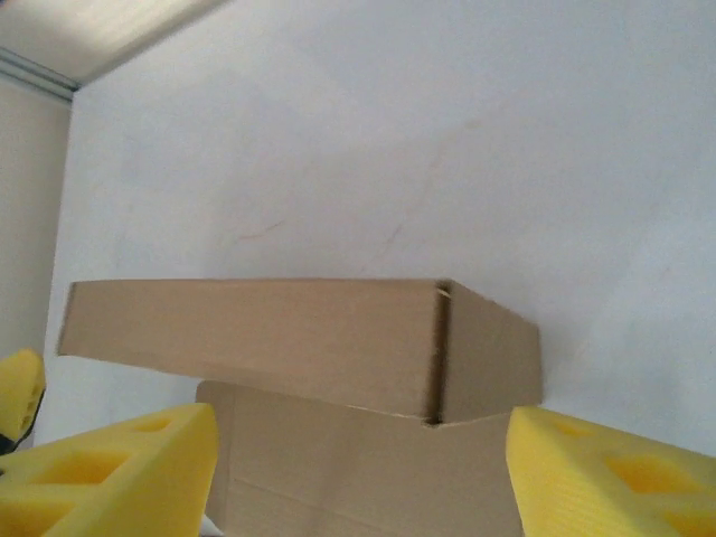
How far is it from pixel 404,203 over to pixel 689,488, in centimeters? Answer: 30.3
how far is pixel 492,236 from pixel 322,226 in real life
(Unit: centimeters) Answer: 15.3
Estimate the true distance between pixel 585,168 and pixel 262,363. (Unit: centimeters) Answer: 23.6
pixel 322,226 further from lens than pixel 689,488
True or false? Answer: true
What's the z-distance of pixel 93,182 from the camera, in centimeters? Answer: 63.7
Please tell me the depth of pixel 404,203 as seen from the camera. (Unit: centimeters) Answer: 35.3
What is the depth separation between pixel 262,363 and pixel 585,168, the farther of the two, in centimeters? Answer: 8.9
